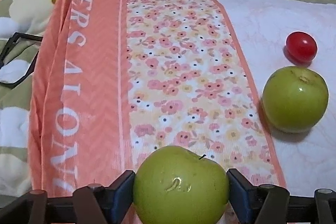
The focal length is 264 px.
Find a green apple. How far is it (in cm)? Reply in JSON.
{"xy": [181, 193], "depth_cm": 12.0}
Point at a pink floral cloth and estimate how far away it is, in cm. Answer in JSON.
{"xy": [181, 68], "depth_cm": 22.9}
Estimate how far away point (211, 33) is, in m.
0.254
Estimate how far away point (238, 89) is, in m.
0.221
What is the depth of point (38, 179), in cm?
14.2
